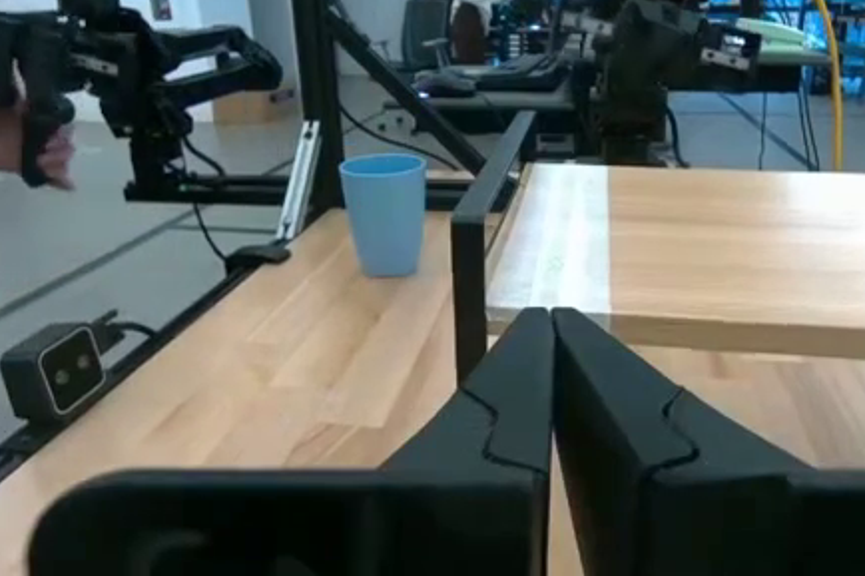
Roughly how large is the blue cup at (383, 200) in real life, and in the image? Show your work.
Real size ≈ 11.7 cm
Endpoints: (383, 156), (383, 276)
Size in pixels = 276 - 156 = 120 px
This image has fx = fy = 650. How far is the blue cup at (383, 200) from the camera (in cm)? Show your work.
Depth = focal length × real size / size in pixels = 650 × 11.7 / 120 = 63.4 cm
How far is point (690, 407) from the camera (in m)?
0.071
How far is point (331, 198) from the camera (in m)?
0.807
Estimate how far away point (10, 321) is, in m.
2.293
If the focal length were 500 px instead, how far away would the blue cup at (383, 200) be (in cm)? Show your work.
Depth = focal length × real size / size in pixels = 500 × 11.7 / 120 = 48.8 cm
